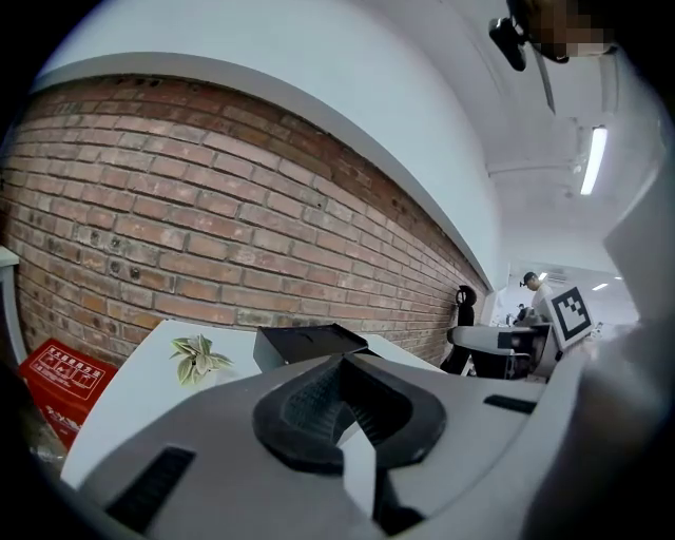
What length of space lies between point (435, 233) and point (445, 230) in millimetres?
71

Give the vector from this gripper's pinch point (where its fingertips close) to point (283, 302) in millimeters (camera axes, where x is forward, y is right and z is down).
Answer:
(364, -181, 43)

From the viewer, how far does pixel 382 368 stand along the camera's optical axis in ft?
0.293

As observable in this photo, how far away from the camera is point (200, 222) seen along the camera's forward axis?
328 millimetres

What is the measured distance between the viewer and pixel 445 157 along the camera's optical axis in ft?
2.283

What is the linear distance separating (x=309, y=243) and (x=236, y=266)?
0.749 ft

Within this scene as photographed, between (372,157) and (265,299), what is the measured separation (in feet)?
2.006

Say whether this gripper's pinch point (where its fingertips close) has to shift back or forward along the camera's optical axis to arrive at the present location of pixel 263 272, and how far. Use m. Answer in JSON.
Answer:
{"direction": "forward", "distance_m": 0.324}

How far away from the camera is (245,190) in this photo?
378mm

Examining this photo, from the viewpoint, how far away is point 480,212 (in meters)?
1.165

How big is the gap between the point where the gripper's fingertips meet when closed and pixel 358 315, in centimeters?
55.7

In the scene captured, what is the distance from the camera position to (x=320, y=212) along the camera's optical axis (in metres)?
0.507

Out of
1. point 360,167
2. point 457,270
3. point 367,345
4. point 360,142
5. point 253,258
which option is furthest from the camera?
point 457,270

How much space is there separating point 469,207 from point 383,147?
3.283ft

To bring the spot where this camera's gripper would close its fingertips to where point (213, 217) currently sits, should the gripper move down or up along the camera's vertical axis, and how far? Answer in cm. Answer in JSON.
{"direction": "up", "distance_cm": 19.5}

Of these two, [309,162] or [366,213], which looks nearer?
[309,162]

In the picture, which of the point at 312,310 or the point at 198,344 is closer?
the point at 198,344

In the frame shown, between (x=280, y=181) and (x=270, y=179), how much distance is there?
2.9 centimetres

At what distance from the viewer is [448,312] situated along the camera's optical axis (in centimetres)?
122.8

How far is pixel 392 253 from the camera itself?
0.717 meters

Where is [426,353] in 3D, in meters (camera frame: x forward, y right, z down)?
(1.093, 0.701, 0.661)

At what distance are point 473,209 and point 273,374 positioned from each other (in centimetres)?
156.0

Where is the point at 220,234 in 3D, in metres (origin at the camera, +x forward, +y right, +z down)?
(0.362, -0.314, -0.098)

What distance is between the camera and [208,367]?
0.168 m

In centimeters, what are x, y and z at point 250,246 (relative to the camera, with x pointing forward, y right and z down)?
(40.8, -24.6, -7.0)

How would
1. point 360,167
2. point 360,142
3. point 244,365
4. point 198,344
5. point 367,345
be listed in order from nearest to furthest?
point 198,344
point 244,365
point 367,345
point 360,142
point 360,167

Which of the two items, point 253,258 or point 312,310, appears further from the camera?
point 312,310
